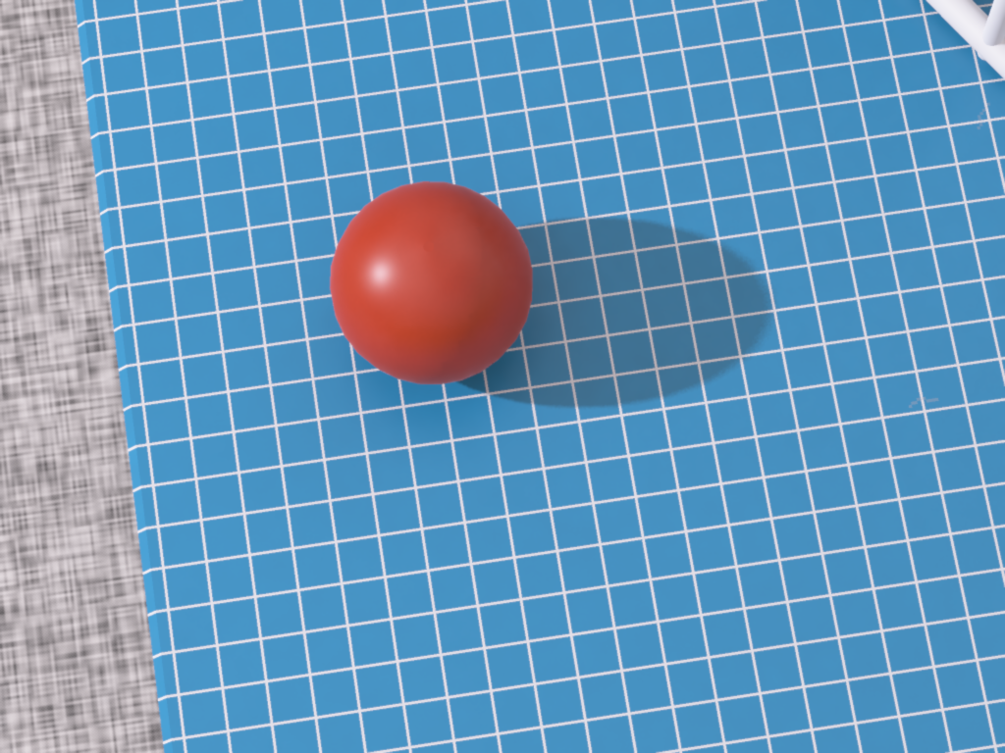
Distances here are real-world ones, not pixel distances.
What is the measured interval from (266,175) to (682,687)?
147mm

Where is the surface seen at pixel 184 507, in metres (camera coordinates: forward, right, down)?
(0.623, -0.068, 0.028)

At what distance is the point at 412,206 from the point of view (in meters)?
0.601

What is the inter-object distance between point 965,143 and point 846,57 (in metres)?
0.033

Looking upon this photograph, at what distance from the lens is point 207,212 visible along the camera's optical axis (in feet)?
2.112

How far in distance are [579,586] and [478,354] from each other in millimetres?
55

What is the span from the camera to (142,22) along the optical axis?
2.160 ft

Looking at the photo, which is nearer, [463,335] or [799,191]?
[463,335]

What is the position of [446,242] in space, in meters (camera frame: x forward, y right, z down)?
(0.596, -0.012, -0.027)

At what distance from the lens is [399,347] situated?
1.969 feet

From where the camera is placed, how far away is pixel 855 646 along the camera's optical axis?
612 millimetres

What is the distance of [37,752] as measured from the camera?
4.829ft

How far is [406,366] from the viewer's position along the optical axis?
0.604 metres

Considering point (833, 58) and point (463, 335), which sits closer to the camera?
point (463, 335)

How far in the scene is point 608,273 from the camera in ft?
2.095

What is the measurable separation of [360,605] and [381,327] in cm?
6.1
